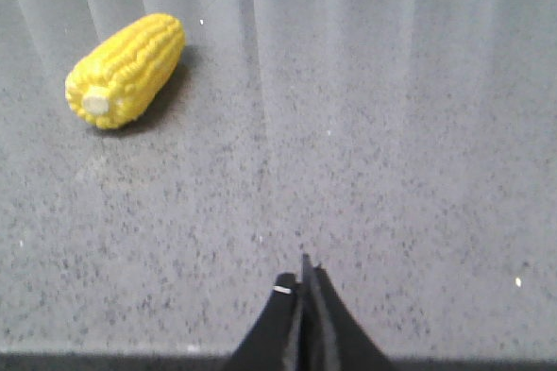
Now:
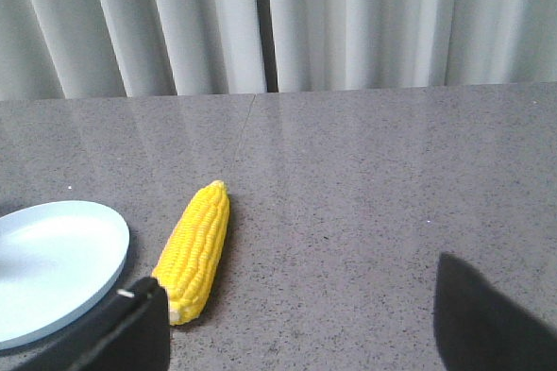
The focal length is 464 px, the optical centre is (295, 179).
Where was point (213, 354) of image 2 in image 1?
[152, 153]
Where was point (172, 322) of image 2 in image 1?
[98, 116]
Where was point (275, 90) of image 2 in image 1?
out of view
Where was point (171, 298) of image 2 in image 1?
[97, 81]
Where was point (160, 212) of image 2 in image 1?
hidden
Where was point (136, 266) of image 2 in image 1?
hidden
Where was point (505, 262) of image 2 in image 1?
[508, 81]
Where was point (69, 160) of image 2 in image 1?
[7, 27]
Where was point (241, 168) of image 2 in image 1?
[204, 29]
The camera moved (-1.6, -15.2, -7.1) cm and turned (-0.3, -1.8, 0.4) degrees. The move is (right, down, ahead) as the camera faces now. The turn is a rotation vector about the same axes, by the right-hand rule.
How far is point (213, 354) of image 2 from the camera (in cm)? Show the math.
In image 1: (152, 153)
Lens distortion: small
Corrected for the turn = (152, 153) rotated by (0.3, 1.8, -0.4) degrees = (168, 152)
Disparity in y = 152 - 354 = -202 px
Pixels from centre = 152 - 179 = -27 px
Depth = (focal length · move down - pixels from centre · move ahead) / disparity = (464 · (-15.2) - (-27) · (-7.1)) / (-202) = (-7052.8 - 191.7) / (-202) = -7244.5 / (-202) = 35.9 cm
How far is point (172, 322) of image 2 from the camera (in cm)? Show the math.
In image 1: (98, 116)
Lens distortion: small
Corrected for the turn = (98, 116) rotated by (0.3, 1.8, -0.4) degrees = (114, 116)
Disparity in y = 116 - 322 = -206 px
Pixels from centre = 116 - 179 = -63 px
Depth = (focal length · move down - pixels from centre · move ahead) / disparity = (464 · (-15.2) - (-63) · (-7.1)) / (-206) = (-7052.8 - 447.3) / (-206) = -7500.1 / (-206) = 36.4 cm
